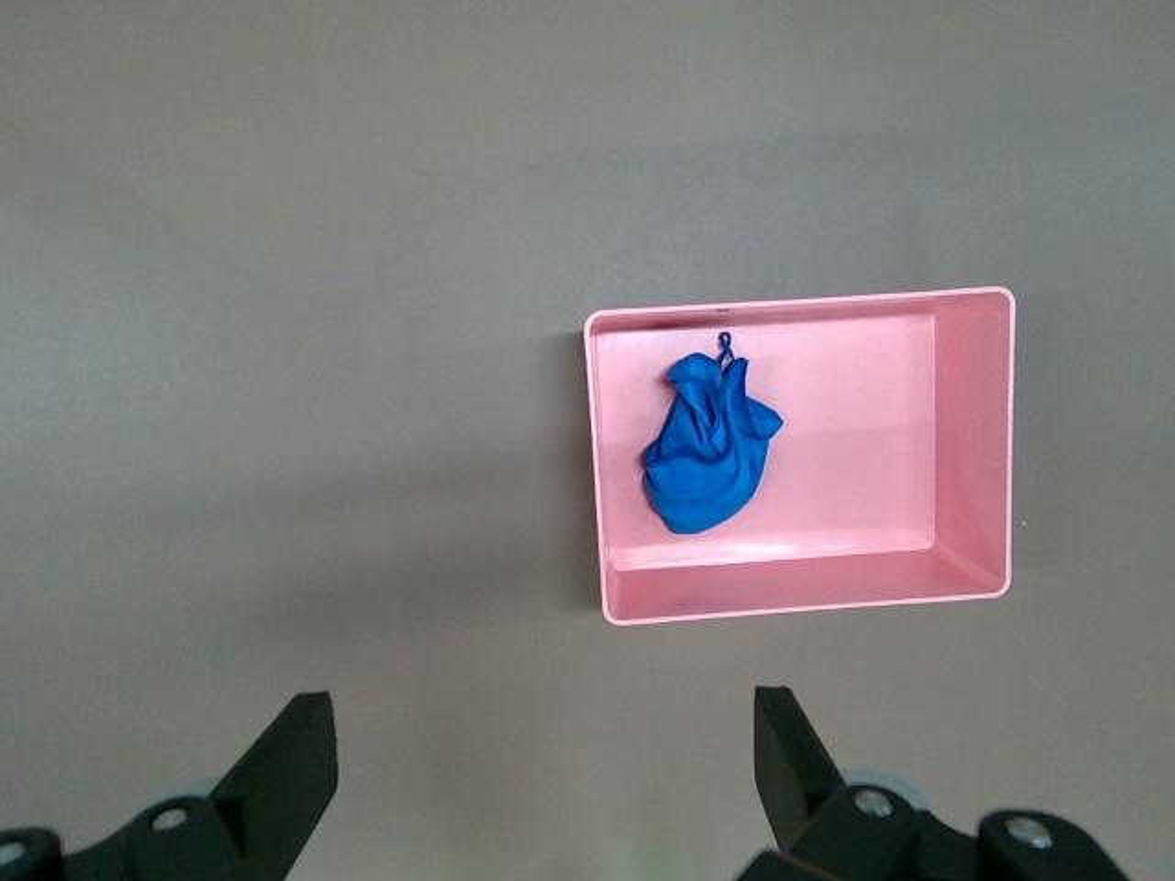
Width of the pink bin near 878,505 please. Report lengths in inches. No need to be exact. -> 13
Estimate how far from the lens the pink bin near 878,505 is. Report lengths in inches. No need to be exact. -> 25
